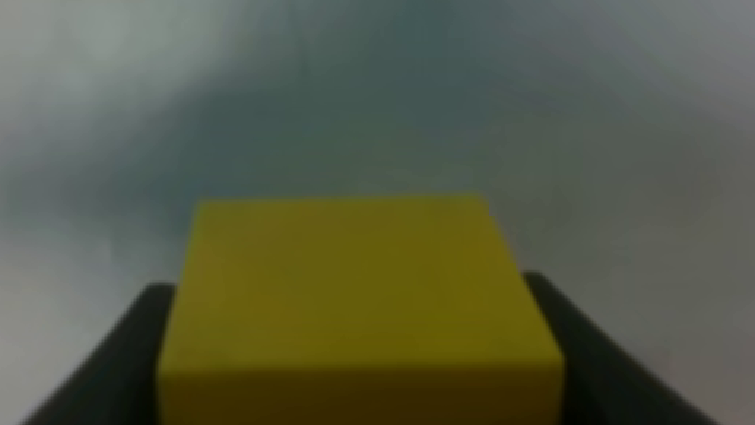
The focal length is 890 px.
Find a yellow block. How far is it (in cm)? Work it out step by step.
Position in the image: (339, 324)
Edge pixels: (170, 322), (543, 322)
Size in the image = 543 − 170 = 373 px
Real size ≈ 4.2 cm
Distance = focal length × real size ÷ size in the image = 890 × 4.2 ÷ 373 = 10.0 cm
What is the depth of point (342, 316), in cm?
10.1
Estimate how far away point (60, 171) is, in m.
0.169
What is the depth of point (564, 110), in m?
0.167
